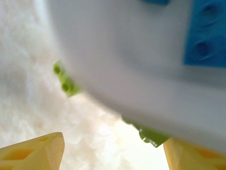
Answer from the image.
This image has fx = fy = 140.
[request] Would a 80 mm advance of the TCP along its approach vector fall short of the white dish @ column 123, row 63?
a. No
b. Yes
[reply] a. No
